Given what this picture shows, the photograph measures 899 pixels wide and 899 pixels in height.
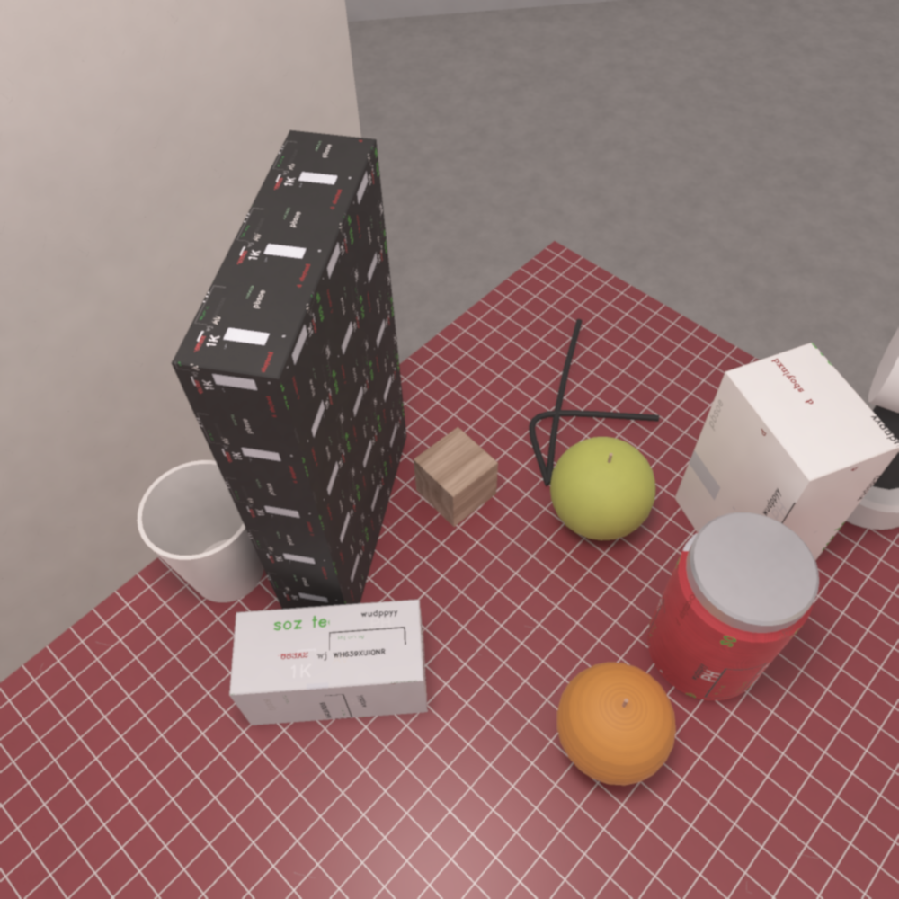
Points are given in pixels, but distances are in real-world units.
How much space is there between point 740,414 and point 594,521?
136 mm

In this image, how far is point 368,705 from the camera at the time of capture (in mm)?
575

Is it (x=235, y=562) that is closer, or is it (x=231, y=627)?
(x=235, y=562)

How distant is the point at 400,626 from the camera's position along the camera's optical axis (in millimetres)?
563

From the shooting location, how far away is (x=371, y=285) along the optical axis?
20.85 inches

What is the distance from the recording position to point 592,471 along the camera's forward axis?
0.62 m

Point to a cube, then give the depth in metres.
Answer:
(456, 476), 0.656 metres

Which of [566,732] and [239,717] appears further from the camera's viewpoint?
[239,717]

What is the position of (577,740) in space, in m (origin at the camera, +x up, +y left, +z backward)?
(-0.187, -0.083, -0.530)

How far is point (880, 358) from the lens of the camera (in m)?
2.00

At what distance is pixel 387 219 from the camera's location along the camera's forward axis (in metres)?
2.32

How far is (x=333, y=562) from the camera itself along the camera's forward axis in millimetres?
540

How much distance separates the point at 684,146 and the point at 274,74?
1910 mm

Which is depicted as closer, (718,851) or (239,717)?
(718,851)

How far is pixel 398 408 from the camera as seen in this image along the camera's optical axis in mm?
680

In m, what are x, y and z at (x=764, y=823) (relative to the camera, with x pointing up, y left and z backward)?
(-0.251, -0.211, -0.552)

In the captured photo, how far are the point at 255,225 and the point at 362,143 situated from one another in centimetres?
8.9

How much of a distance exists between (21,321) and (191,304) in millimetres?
203
